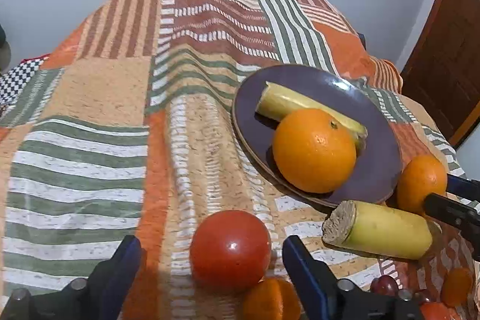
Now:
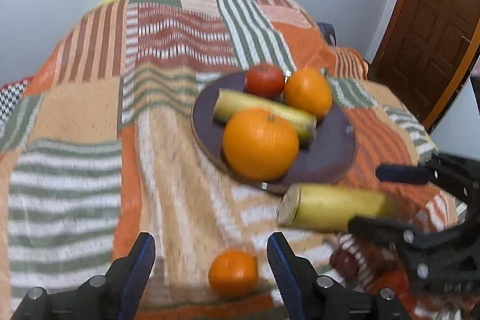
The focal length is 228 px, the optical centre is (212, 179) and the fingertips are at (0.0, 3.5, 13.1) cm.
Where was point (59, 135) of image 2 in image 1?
[76, 113]
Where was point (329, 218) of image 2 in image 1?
[381, 242]
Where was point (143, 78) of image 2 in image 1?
[179, 60]
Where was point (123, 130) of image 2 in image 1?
[151, 116]
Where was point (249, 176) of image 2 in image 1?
[299, 186]
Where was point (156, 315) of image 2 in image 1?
out of view
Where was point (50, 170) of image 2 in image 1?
[61, 152]
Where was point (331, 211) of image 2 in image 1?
[383, 234]
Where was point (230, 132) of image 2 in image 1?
[282, 132]
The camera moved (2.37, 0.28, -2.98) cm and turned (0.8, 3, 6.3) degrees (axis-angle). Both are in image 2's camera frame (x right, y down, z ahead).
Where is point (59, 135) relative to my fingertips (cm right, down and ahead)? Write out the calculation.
Match in image 1: (76, 113)
Lens distortion: too large to triangulate
Depth ≈ 21.5 cm
Right of the camera ≈ -17.6 cm
Down from the camera ≈ -5.0 cm
From the fingertips = (right, down, depth) - fingertips = (-17.6, -5.0, 21.5) - (0.0, 3.5, 13.1) = (-17.6, -8.5, 8.4) cm
If I closed now, would that point be between the fingertips? no
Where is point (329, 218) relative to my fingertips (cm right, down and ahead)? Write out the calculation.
Match in image 1: (381, 242)
Lens distortion: too large to triangulate
Depth ≈ 15.9 cm
Right of the camera ≈ 9.2 cm
Down from the camera ≈ 3.1 cm
From the fingertips = (right, down, depth) - fingertips = (9.2, 3.1, 15.9) - (0.0, 3.5, 13.1) = (9.2, -0.4, 2.8) cm
If I closed now, would that point be between the fingertips? no
